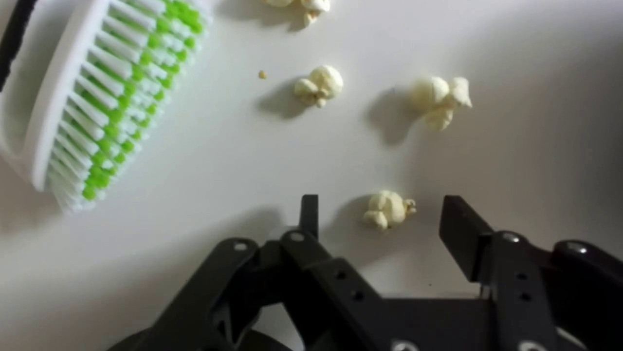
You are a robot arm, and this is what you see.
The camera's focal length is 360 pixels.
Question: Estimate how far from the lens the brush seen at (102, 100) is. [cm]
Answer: 12.8 centimetres

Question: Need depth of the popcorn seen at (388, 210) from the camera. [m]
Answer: 0.169 metres

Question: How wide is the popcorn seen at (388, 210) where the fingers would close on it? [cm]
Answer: 1.9 centimetres

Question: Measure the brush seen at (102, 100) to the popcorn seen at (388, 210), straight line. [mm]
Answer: 126 millimetres

